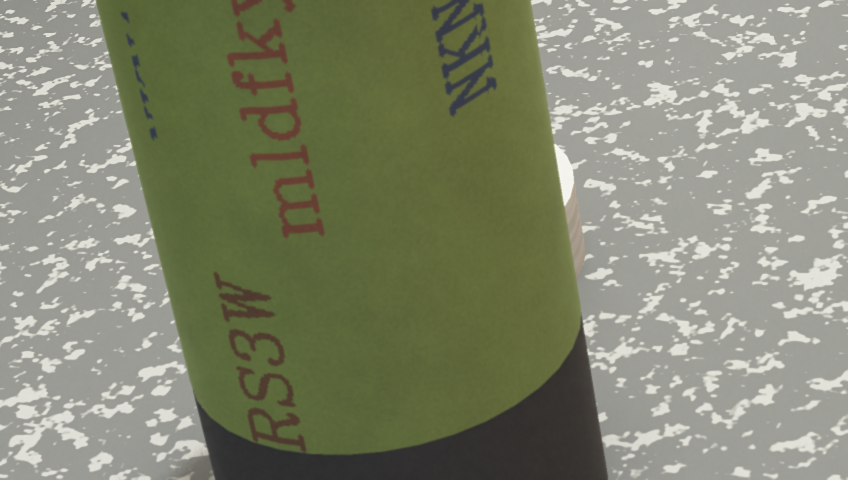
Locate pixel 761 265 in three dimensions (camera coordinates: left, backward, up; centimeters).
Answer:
(-7.3, -63.8, -0.6)

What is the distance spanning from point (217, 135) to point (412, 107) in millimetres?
34

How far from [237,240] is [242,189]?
0.44 inches

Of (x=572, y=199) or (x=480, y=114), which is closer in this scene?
(x=480, y=114)

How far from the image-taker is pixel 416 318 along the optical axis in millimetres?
519

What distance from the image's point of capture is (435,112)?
0.502 m

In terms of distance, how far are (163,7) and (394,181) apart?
0.050 metres

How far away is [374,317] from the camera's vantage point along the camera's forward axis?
51.7 cm

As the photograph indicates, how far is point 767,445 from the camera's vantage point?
0.582 meters

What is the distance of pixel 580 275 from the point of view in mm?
647

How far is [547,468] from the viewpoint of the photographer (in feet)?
1.801

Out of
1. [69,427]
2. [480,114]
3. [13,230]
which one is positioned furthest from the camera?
[13,230]

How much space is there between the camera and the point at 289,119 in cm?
49.7

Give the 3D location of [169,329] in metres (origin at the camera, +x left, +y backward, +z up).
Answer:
(0.057, -0.656, -0.020)

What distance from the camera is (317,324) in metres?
0.518

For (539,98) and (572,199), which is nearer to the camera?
(539,98)

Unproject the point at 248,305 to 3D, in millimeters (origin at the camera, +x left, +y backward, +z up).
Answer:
(31, -521, -12)

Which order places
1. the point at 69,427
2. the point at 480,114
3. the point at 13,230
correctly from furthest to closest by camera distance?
the point at 13,230
the point at 69,427
the point at 480,114

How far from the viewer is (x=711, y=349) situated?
614 mm

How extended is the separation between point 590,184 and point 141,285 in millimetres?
106

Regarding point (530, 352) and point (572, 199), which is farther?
point (572, 199)

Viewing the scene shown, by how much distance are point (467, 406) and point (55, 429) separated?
0.131 m
